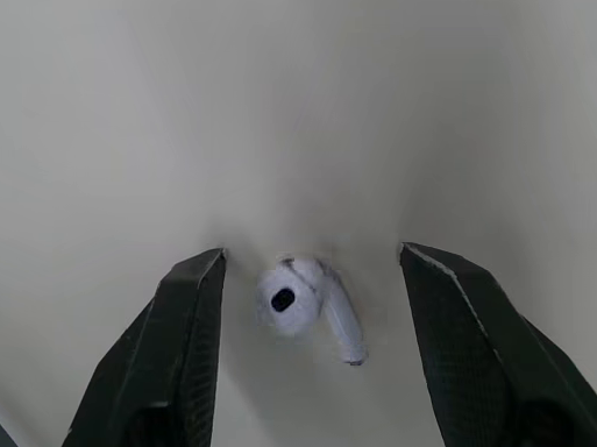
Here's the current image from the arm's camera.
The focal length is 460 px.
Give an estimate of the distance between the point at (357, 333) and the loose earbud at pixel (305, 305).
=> That's roughly 1.4 cm.
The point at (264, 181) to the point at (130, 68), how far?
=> Just about 3.6 cm.
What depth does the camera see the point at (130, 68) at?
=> It's about 8.9 cm away.
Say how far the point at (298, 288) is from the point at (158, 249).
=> Best guess: 3.3 cm.
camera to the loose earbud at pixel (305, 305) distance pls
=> Somewhere near 10.4 cm.
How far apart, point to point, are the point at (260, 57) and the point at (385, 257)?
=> Roughly 5.1 cm.
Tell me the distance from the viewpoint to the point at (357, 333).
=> Estimated at 10.5 cm.
